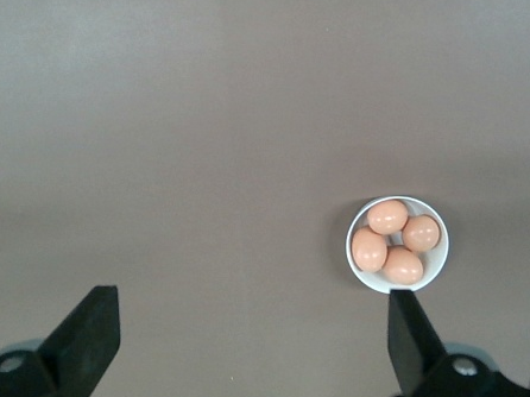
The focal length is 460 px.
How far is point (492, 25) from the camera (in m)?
0.540
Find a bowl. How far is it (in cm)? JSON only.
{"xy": [434, 257], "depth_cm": 54.4}
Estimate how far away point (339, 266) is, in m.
0.582
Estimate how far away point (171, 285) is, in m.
0.591
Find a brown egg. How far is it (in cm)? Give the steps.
Position in the image: (402, 269)
Edges: (386, 261), (422, 273)
Apparent span = √((422 - 386)² + (273 - 261)²) = 38 px
Real span ≈ 4.2 cm
Depth = focal length · real span / apparent span = 460 · 4.2 / 38 = 50.8 cm
